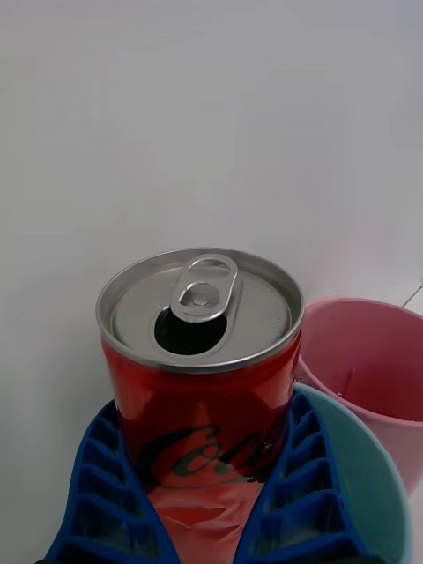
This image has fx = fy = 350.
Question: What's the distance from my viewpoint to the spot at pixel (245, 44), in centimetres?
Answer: 17.8 cm.

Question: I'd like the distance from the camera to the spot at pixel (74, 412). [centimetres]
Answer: 20.2 cm.

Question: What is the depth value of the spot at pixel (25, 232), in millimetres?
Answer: 150 mm.

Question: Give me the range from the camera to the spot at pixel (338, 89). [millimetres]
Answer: 253 mm.

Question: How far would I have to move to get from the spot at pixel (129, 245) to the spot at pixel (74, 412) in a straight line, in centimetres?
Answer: 10.5 cm.

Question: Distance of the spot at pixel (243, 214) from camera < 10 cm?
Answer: No.

